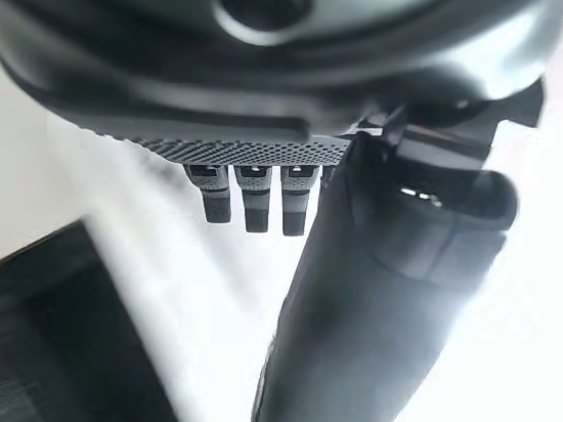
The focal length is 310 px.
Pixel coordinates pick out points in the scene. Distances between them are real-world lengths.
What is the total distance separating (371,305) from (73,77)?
0.242ft

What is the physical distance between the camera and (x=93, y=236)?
1.002 feet

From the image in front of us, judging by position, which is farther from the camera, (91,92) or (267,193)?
(267,193)

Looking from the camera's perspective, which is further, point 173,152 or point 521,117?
point 173,152

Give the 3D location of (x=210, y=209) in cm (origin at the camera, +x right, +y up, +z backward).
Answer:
(-4.1, 0.1, -17.9)

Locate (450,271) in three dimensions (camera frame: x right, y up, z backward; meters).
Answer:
(0.035, -0.013, -0.063)

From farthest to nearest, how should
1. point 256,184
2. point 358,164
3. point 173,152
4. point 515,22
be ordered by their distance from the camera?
point 256,184 → point 173,152 → point 358,164 → point 515,22

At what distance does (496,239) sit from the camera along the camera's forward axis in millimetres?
60

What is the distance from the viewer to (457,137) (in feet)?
0.185

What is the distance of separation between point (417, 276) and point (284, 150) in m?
0.051

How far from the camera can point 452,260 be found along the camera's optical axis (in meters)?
0.062

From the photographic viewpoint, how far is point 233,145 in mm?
91

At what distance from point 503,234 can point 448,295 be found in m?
0.017

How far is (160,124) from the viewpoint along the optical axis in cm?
6.4

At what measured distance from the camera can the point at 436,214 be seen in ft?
0.196

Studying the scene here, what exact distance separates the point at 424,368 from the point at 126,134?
0.291 ft

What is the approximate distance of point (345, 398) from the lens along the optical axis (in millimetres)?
82

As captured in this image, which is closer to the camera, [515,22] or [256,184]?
[515,22]

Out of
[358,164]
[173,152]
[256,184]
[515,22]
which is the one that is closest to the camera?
[515,22]

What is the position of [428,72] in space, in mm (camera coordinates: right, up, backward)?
(25, 23, -52)

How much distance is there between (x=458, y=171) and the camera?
0.194 feet

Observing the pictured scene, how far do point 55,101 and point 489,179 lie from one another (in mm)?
85

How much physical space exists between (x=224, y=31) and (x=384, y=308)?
0.207 ft
